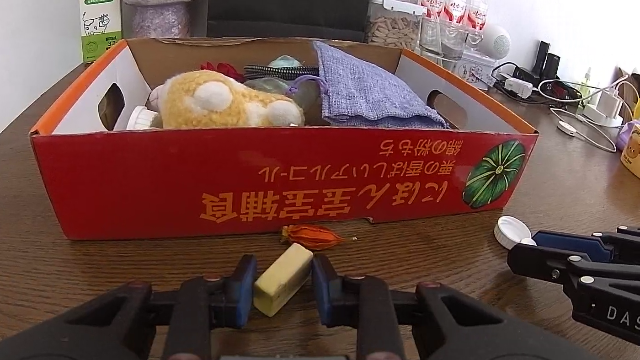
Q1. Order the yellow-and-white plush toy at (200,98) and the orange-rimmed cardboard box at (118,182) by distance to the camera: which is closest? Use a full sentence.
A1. Looking at the yellow-and-white plush toy at (200,98) and the orange-rimmed cardboard box at (118,182), what sits nearer the lens is the orange-rimmed cardboard box.

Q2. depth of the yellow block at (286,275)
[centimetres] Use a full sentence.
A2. The distance from the camera to the yellow block at (286,275) is 14.6 centimetres.

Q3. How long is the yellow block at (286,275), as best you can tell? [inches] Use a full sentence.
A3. The span of the yellow block at (286,275) along its longest direction is 1.4 inches.

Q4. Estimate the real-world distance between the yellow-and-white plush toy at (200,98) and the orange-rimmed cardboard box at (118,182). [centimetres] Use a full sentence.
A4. The vector from the yellow-and-white plush toy at (200,98) to the orange-rimmed cardboard box at (118,182) has a length of 7.9 centimetres.

